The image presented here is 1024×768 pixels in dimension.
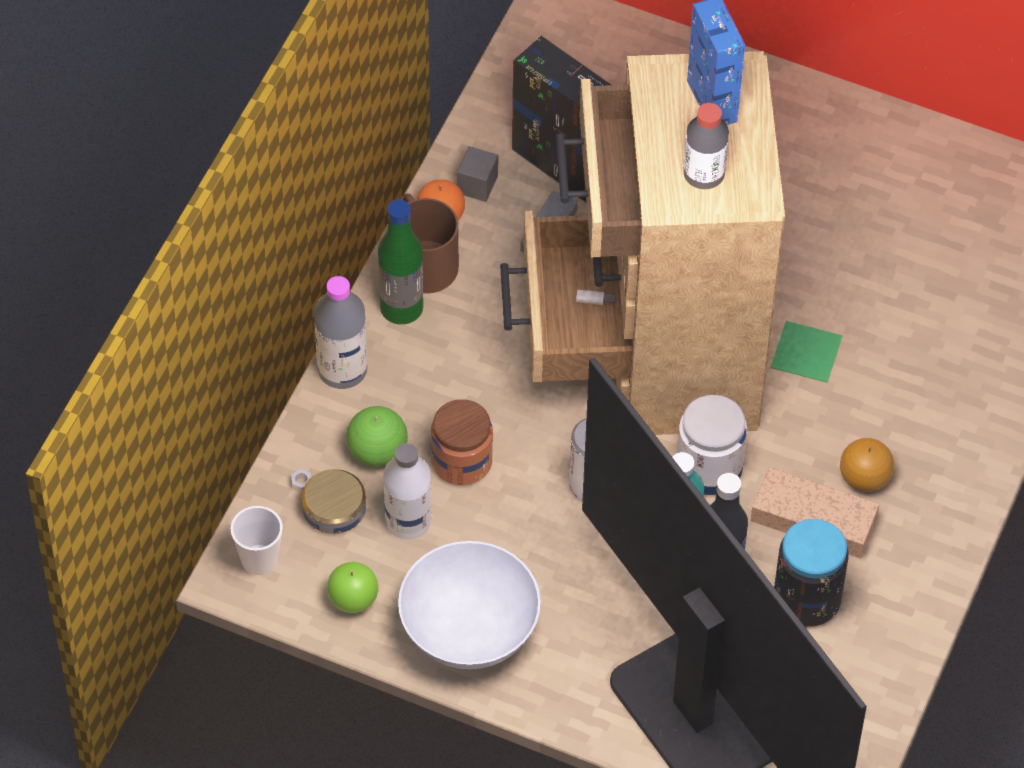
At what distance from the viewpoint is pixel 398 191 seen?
590.6 centimetres

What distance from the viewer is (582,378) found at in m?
4.961

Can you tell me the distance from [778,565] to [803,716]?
37.7cm

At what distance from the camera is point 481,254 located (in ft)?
17.083

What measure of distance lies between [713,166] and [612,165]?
21.0cm

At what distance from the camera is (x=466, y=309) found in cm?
515.6

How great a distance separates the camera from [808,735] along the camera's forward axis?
14.764 feet

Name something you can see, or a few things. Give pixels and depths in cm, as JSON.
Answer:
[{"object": "block", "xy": [477, 173], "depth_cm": 521.8}, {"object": "jar", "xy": [461, 442], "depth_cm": 492.1}]

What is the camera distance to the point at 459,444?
4919mm

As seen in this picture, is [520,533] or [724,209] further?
[520,533]

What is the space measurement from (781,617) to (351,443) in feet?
2.662

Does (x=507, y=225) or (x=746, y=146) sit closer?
(x=746, y=146)

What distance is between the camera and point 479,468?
16.308ft

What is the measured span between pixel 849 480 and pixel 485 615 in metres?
0.522

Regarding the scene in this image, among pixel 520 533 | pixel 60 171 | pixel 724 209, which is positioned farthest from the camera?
pixel 60 171

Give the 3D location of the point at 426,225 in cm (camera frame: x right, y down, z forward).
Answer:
(-11.9, -22.0, 518.3)

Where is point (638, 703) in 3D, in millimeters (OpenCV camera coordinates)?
(163, 412, 4808)

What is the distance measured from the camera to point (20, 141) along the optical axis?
608.8 cm
